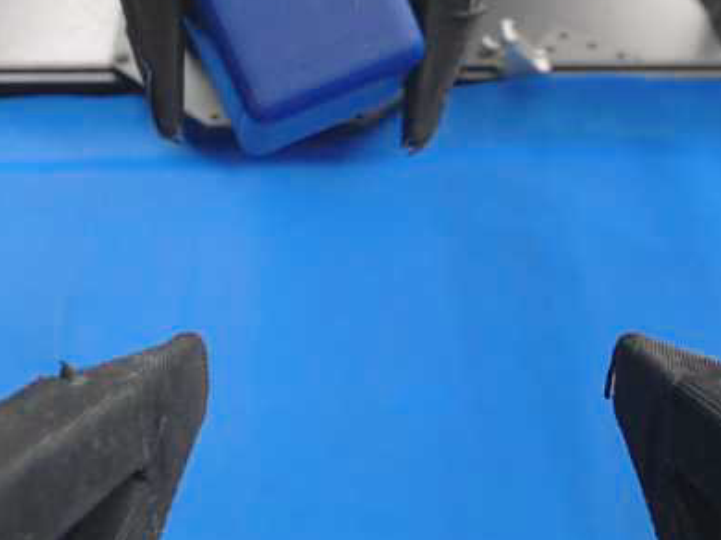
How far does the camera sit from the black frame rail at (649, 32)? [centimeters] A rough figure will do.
76 centimeters.
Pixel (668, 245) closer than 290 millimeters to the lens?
No.
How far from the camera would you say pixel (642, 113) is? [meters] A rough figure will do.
0.68 meters.
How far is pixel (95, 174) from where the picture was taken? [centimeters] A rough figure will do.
64 centimeters.
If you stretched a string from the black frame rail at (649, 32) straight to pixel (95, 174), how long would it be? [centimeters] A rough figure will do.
36 centimeters.
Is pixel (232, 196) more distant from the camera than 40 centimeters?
Yes.
